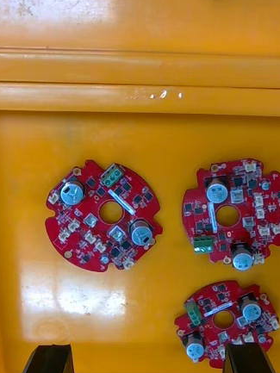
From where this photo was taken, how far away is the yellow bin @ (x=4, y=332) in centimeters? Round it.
about 33 cm

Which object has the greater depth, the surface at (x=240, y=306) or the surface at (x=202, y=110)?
the surface at (x=240, y=306)

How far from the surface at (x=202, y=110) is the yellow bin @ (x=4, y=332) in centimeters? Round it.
about 28 cm

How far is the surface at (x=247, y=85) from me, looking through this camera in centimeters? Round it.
about 19 cm

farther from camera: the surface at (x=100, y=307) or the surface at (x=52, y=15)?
the surface at (x=100, y=307)

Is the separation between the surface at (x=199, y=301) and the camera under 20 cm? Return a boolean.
false

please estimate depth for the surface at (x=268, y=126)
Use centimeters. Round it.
about 26 cm

